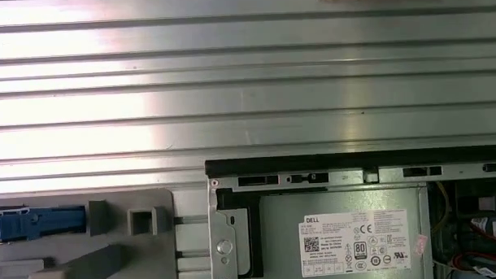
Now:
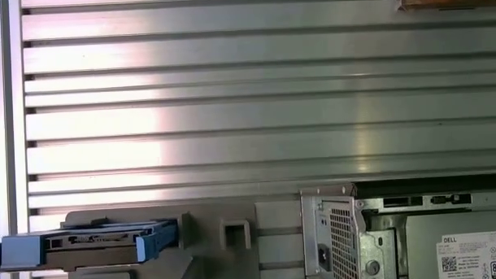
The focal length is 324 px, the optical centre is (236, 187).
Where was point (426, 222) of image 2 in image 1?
[288, 202]
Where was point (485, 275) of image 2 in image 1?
[347, 255]
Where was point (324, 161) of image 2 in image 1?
[242, 149]
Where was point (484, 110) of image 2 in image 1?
[405, 98]
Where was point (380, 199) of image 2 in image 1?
[235, 178]
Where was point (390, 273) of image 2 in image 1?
[243, 252]
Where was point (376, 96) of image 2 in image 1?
[297, 84]
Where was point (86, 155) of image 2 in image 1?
[6, 144]
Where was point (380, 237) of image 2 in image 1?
[232, 216]
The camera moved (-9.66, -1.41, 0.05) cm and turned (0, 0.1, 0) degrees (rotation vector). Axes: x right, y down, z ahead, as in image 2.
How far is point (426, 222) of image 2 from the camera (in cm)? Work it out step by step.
Match in image 1: (288, 202)
Lens distortion: small
Without the rotation = (288, 202) rotated by (0, -0.1, 0) degrees = (287, 202)
Shift in x = 287 - 426 = -139 px
Pixels from centre = 287 - 236 = 51 px
Depth = (focal length · move right - pixels from centre · move ahead) / shift = (324 · (-9.66) - 51 · 0.05) / (-139) = (-3129.84 - 2.55) / (-139) = -3132.39 / (-139) = 22.5 cm
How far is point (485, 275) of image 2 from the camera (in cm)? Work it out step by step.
Match in image 1: (347, 255)
Lens distortion: small
Without the rotation = (347, 255) rotated by (0, -0.1, 0) degrees = (346, 255)
Shift in x = 346 - 485 = -139 px
Pixels from centre = 346 - 236 = 110 px
Depth = (focal length · move right - pixels from centre · move ahead) / shift = (324 · (-9.66) - 110 · 0.05) / (-139) = (-3129.84 - 5.5) / (-139) = -3135.34 / (-139) = 22.6 cm
